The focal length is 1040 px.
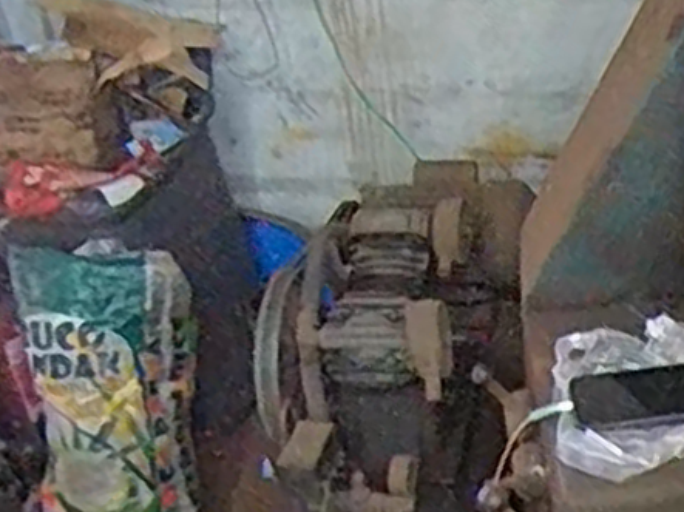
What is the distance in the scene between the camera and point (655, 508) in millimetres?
953

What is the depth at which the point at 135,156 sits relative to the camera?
189.9 centimetres

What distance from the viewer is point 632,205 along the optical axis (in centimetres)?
115.0

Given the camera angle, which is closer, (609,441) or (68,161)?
(609,441)

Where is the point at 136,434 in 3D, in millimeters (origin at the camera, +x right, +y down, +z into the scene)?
(-335, 296, 1805)

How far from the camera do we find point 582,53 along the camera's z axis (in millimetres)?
1989

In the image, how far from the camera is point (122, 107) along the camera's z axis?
1891 mm

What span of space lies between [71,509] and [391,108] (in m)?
0.953

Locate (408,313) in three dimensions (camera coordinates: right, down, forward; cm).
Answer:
(8.4, 7.3, 130.8)

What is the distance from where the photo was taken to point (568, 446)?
0.970m

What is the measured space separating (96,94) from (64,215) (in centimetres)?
21.9

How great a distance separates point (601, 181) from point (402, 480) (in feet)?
1.546

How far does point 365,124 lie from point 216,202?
344 millimetres

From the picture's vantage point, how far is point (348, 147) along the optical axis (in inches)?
86.87

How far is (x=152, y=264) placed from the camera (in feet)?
5.698

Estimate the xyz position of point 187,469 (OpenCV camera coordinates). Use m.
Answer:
(-0.259, 0.367, 1.850)

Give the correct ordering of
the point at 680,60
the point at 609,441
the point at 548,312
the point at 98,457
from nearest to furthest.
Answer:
the point at 609,441
the point at 680,60
the point at 548,312
the point at 98,457

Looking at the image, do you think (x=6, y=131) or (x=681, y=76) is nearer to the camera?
(x=681, y=76)

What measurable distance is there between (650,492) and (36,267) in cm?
114.7

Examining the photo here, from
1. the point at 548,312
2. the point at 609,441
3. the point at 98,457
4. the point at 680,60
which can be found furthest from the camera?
the point at 98,457

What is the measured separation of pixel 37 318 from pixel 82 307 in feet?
0.242

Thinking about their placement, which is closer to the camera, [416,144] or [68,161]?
[68,161]

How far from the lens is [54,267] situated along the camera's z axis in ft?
5.687
